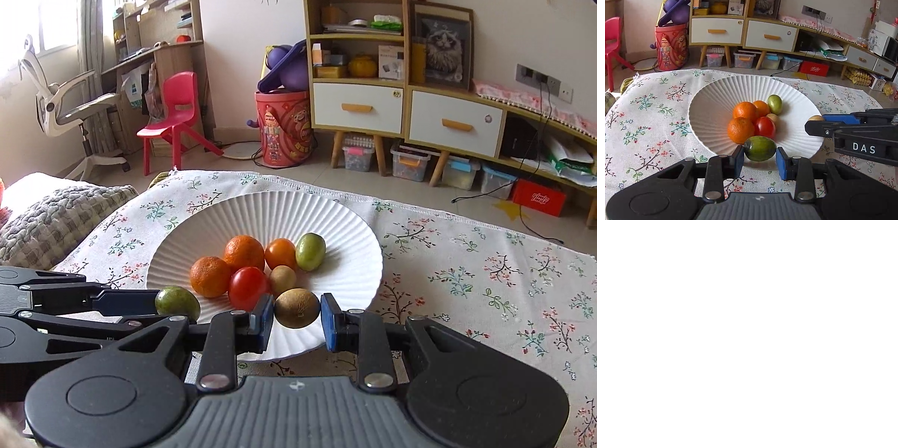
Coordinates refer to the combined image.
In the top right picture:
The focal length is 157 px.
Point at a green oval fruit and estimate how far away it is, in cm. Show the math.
Position in the image: (760, 147)
Endpoints: (760, 136), (760, 161)
Size in pixels = 161 - 136 = 25 px
Real size ≈ 2.4 cm
Distance from the camera = focal length * real size / size in pixels = 157 * 2.4 / 25 = 15.1 cm
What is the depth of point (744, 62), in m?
1.159
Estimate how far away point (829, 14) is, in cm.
116.5
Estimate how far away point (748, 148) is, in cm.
14.3
